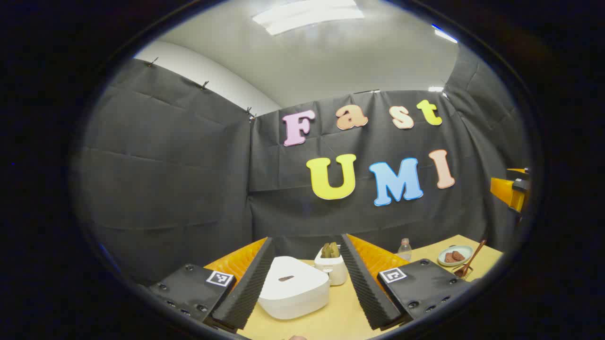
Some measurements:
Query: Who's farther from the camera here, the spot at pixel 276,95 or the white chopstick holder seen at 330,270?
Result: the spot at pixel 276,95
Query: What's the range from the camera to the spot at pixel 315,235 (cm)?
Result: 100.1 centimeters
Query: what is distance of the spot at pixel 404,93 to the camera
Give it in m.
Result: 0.933 meters
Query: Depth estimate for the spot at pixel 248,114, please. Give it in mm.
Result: 1553 millimeters
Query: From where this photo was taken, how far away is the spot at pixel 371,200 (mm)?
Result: 917 millimeters
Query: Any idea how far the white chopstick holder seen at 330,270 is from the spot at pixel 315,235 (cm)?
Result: 47.8 centimeters
